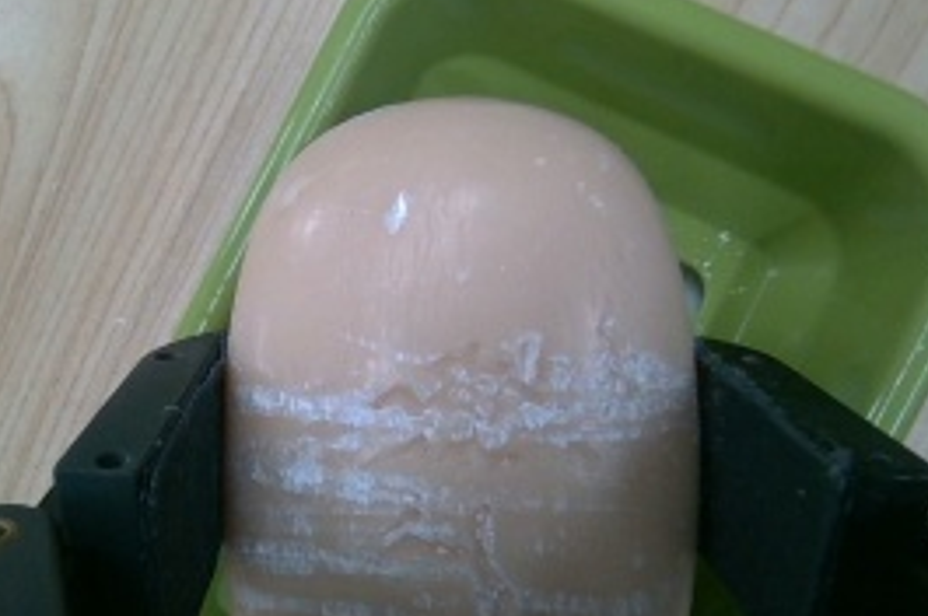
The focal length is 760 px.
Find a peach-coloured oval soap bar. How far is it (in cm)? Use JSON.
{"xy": [464, 446], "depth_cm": 7.4}
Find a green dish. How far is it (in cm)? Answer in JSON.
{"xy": [814, 176], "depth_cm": 11.6}
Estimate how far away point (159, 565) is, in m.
0.069
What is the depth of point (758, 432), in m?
0.076
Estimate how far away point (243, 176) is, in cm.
14.4
